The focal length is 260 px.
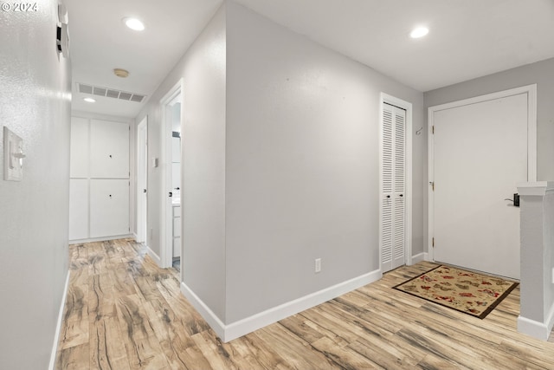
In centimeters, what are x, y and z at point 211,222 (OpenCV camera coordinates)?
(-55, 31, 220)

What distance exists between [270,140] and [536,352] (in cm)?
243

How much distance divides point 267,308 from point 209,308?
1.57ft

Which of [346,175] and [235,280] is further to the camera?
[346,175]

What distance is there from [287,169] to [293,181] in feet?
0.40

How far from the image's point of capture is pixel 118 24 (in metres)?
2.34

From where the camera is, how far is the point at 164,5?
6.78 ft

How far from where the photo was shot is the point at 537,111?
119 inches

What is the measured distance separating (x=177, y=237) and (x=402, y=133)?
3495mm

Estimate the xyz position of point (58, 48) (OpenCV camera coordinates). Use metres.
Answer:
(-1.48, -0.92, 1.78)

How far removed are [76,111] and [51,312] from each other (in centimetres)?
471

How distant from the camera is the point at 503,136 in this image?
3.28 meters

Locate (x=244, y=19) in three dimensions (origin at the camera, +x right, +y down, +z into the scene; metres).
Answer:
(-0.25, -1.29, 2.05)

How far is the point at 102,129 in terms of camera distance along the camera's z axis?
523 centimetres

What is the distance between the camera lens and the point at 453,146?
12.2ft

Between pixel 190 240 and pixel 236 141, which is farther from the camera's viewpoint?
pixel 190 240

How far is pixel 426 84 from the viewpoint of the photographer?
12.1 feet

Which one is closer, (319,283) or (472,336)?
(472,336)

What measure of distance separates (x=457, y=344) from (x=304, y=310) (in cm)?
117

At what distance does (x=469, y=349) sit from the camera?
1.86 m

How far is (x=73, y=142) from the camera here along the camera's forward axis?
4.93 metres
